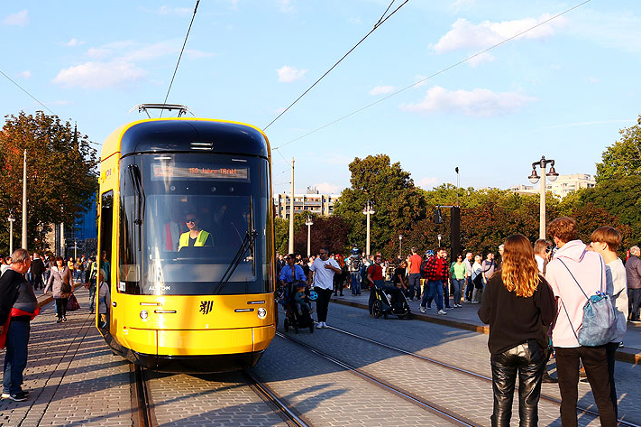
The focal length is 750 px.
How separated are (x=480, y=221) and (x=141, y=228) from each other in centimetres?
5202

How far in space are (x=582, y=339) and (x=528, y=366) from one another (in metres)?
0.58

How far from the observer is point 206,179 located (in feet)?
29.8

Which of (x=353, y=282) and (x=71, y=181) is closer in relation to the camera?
(x=353, y=282)

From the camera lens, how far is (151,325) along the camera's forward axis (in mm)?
8544

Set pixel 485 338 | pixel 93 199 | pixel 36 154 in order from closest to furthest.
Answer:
pixel 485 338, pixel 36 154, pixel 93 199

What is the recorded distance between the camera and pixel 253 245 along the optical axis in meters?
9.05

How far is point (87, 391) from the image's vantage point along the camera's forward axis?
29.7 ft

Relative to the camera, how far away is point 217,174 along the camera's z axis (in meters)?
9.14

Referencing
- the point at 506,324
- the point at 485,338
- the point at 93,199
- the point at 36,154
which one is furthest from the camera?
the point at 93,199

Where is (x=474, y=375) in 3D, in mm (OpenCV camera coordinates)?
(2119, 2231, 10213)

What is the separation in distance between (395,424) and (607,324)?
236 cm

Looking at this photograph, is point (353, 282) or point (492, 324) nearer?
point (492, 324)

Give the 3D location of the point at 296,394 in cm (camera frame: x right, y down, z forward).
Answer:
(-29, 214, 878)

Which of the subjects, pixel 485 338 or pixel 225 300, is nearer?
pixel 225 300

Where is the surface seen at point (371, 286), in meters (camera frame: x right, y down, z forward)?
(1.42, 2.03, 20.69)

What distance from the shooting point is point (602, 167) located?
2433 inches

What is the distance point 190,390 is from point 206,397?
56cm

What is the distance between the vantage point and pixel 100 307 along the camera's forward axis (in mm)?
10501

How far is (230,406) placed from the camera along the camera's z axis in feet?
26.7

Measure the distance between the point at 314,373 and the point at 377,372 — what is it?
2.94ft

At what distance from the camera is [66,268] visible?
1750cm

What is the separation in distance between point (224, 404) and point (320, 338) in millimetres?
6940
